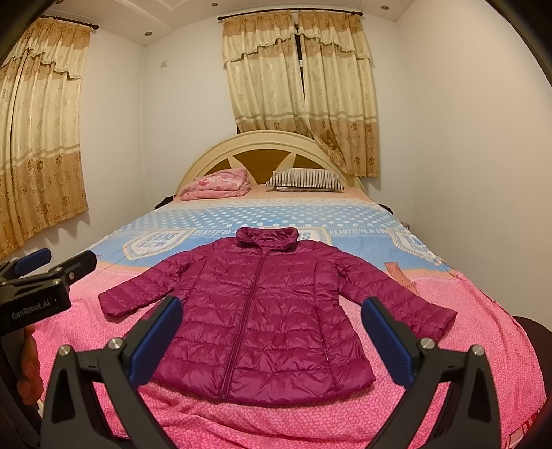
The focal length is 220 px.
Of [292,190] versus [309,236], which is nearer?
[309,236]

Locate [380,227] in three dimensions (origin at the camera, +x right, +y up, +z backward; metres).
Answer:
(0.463, -0.008, -0.873)

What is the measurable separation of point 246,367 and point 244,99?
207.0 cm

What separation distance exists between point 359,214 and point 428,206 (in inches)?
44.36

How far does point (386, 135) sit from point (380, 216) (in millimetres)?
1175

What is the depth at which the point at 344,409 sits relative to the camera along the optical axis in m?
0.200

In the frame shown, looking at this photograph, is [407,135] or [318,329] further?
[407,135]

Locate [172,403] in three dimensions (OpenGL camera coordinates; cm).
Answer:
(-15.3, -26.3, -20.5)

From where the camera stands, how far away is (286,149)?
6.099 ft

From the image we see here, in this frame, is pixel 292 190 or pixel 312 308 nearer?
pixel 312 308

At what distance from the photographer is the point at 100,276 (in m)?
0.525

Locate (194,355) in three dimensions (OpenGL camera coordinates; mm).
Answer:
(-128, -206, -274)

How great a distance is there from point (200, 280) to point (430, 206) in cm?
194.7

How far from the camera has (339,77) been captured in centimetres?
155.1

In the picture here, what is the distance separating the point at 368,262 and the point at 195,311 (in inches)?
17.88

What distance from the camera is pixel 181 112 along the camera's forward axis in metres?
1.869

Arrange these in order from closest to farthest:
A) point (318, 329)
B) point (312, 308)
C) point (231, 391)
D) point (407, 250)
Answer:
point (231, 391)
point (318, 329)
point (312, 308)
point (407, 250)

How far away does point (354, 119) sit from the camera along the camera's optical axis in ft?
5.492

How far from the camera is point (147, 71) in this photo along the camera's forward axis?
170.2cm

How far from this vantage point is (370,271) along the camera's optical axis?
1.650ft

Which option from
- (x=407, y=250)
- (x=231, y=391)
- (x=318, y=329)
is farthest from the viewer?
(x=407, y=250)

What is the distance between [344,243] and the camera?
28.49 inches

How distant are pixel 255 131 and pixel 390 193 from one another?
1418mm
